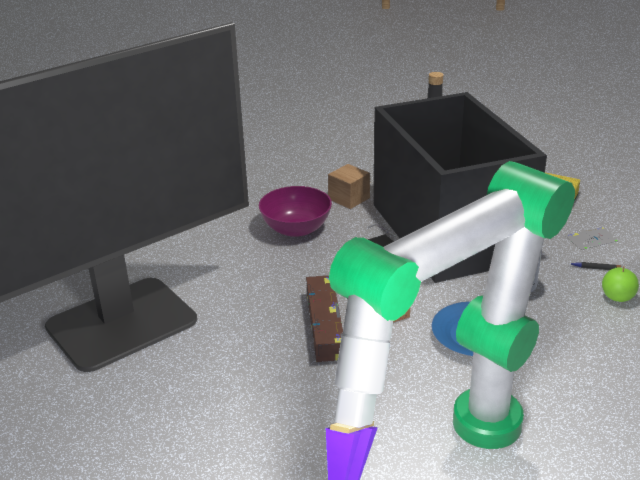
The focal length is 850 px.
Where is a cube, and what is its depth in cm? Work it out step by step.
Pixel: (349, 186)
Edge pixels: (349, 164), (349, 208)
Size in the image = 208 - 164 = 44 px
Real size ≈ 9.6 cm
Distance = focal length * real size / size in the image = 850 * 9.6 / 44 = 185.5 cm
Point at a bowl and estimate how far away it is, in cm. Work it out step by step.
Pixel: (295, 209)
Edge pixels: (260, 211), (329, 211)
Size in the image = 329 - 260 = 69 px
Real size ≈ 13.7 cm
Distance = focal length * real size / size in the image = 850 * 13.7 / 69 = 168.8 cm
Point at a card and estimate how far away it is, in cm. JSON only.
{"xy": [591, 238], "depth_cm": 164.8}
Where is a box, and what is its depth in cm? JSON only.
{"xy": [324, 318], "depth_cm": 139.7}
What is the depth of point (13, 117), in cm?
118.1
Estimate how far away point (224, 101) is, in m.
1.39
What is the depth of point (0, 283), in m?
1.28
